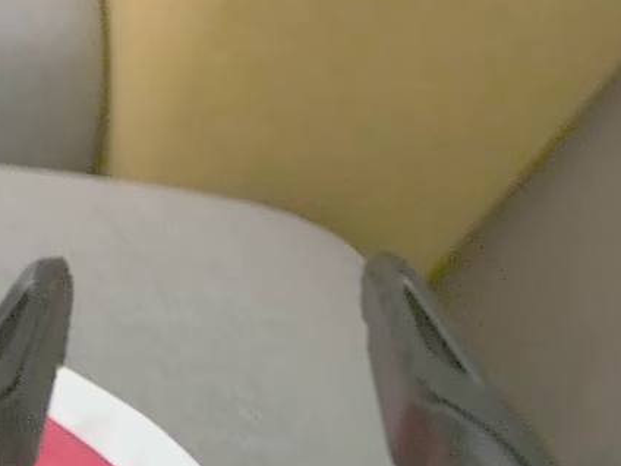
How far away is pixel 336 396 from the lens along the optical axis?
34.4 centimetres

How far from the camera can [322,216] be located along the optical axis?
525 millimetres

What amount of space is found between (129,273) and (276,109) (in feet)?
0.534

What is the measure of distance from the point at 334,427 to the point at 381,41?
0.220 meters

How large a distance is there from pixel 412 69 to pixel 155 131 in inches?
6.97

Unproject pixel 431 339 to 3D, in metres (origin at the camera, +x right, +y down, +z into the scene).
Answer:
(0.015, 0.014, 0.097)

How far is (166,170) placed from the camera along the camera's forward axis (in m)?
0.501

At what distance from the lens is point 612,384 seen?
53.4cm

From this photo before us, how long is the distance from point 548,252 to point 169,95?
1.036 ft

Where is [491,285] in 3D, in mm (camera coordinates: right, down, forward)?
(151, 44, 642)

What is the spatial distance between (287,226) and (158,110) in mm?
135

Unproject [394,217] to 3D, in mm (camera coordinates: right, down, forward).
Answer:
(60, -11, 548)

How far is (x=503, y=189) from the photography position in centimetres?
56.4

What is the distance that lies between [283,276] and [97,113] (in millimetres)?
229

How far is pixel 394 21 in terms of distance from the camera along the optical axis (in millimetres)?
414

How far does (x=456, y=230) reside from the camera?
1.919 feet

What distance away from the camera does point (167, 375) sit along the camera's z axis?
30.3 centimetres

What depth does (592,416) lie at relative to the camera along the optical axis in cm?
54.9
